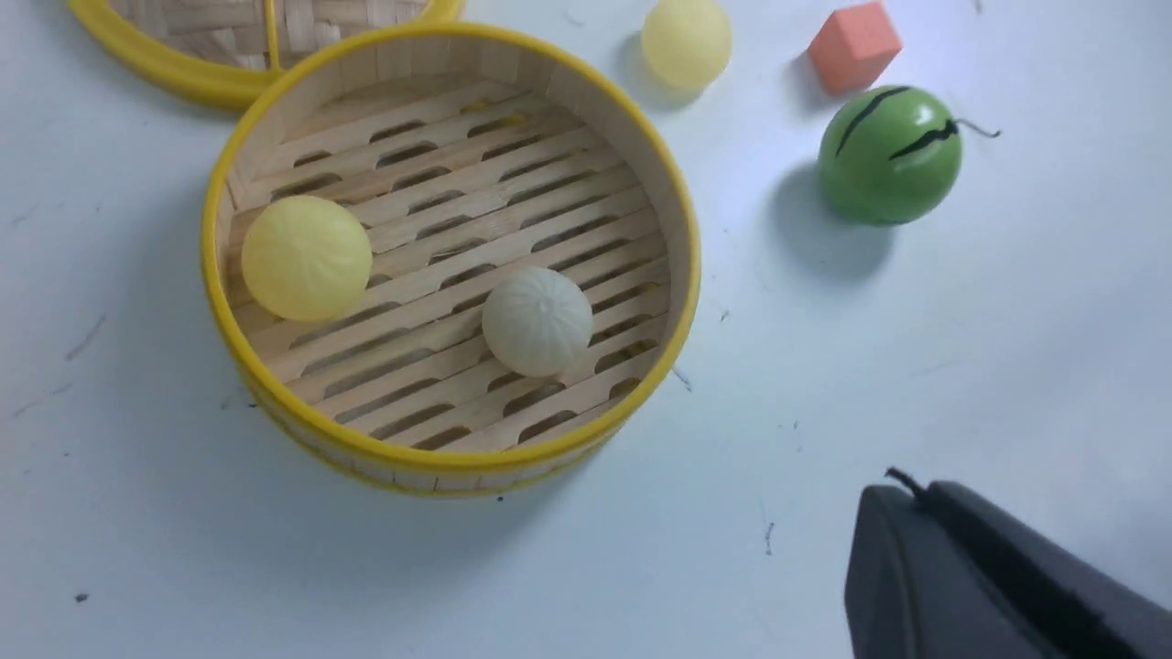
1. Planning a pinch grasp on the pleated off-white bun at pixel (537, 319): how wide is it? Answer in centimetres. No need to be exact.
5 cm
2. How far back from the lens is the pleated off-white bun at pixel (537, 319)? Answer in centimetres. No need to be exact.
37 cm
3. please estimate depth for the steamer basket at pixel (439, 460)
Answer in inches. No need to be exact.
13 in
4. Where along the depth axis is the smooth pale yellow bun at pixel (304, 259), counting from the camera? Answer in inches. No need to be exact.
14 in
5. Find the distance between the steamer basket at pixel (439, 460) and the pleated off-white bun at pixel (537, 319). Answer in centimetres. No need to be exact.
8 cm
